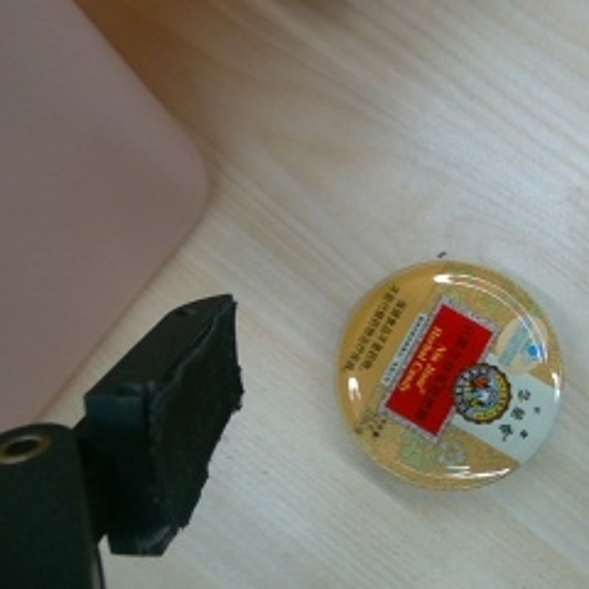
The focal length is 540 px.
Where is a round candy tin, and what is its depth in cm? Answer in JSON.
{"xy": [450, 354], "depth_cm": 16.2}
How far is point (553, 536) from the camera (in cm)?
17.9
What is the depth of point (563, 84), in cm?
19.4
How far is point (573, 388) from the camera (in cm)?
18.4
